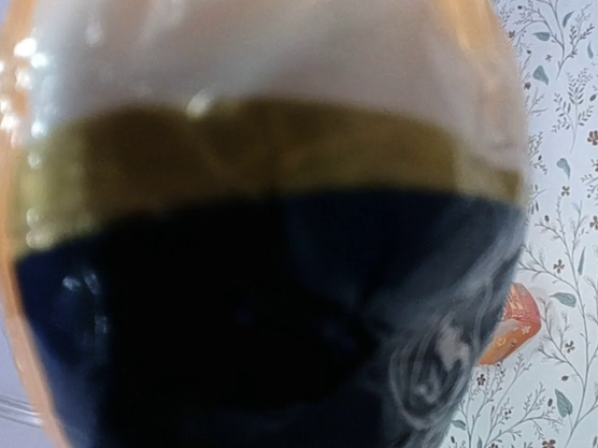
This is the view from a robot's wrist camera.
- less depth (the spot at pixel (529, 66) vs the spot at pixel (532, 344)): The spot at pixel (532, 344)
- measured depth of the spot at pixel (550, 92): 0.362m
- the spot at pixel (477, 407) distance from lens: 0.380m
